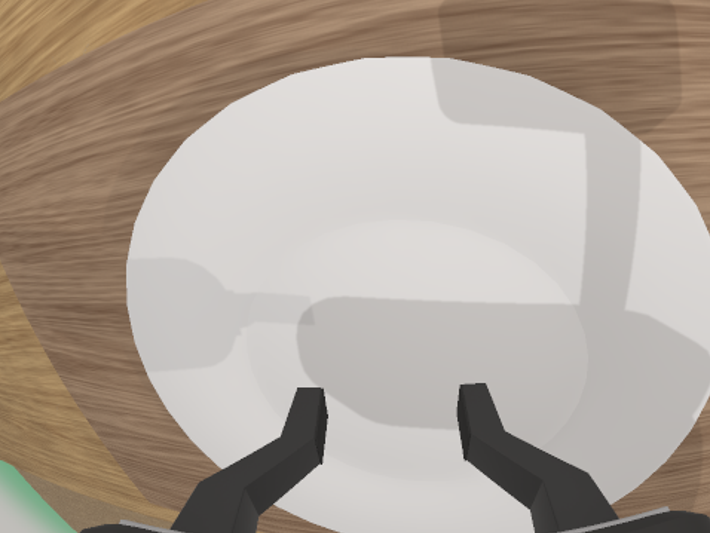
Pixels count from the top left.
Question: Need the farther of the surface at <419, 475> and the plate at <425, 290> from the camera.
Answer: surface at <419, 475>

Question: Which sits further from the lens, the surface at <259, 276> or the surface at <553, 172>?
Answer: surface at <259, 276>

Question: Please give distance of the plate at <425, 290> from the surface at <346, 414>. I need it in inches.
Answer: 3

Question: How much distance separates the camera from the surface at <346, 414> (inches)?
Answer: 8

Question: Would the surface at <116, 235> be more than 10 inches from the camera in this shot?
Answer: No.

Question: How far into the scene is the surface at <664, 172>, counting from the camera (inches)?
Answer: 4

